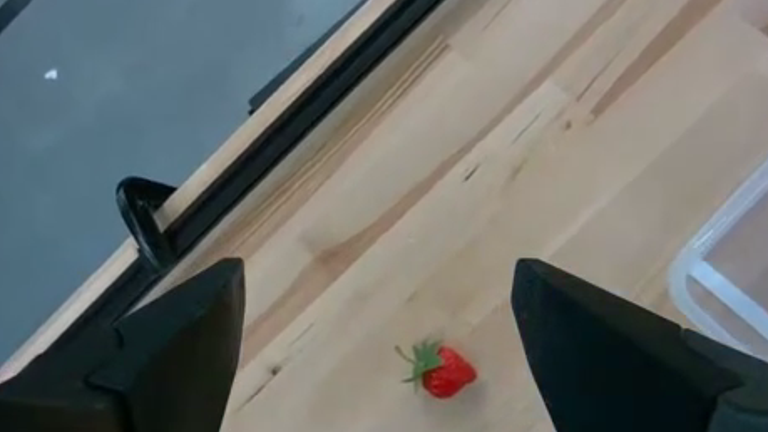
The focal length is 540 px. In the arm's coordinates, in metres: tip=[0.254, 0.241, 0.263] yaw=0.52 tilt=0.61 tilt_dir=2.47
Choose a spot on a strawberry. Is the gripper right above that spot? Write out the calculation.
Strawberry: pixel (445, 372)
Where the gripper would land: (458, 303)
Gap right in the picture: about -0.009 m
Gap up in the picture: about -0.044 m
Picture right, in the arm's axes = (cos(yaw), sin(yaw)) = (cos(0.52), sin(0.52)) = (0.868, 0.497)
Picture up, in the arm's axes = (-sin(yaw), cos(yaw)) = (-0.497, 0.868)
Move = gap right * picture right + gap up * picture up = -0.009 * (0.868, 0.497) + (-0.044) * (-0.497, 0.868) = (0.014, -0.043) m
Goal = tip + move = (0.254, 0.241) + (0.014, -0.043) = (0.268, 0.198) m
Distance to move = sqrt(0.014^2 + (-0.043)^2) = 0.045 m
Lined up (within 0.02 m)? 0.045 >= 0.02, so no
